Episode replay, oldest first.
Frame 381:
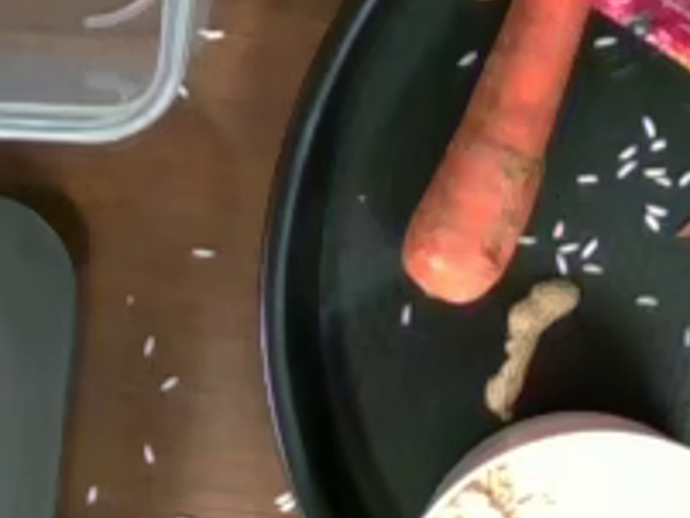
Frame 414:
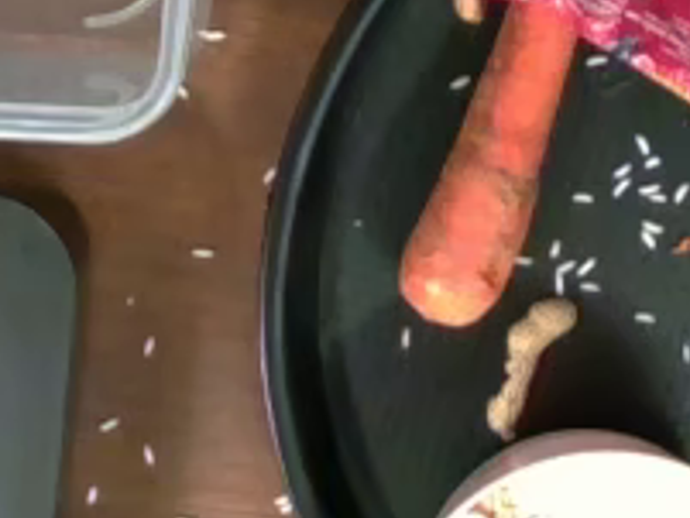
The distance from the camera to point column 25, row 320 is 36.1 centimetres.
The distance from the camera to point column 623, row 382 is 35.4 centimetres.
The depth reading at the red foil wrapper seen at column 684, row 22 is 29.6 centimetres.
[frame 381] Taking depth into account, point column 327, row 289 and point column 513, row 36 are 9.8 centimetres apart.
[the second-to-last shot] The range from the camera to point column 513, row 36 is 31.3 centimetres.
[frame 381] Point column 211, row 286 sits 35.9 centimetres from the camera.
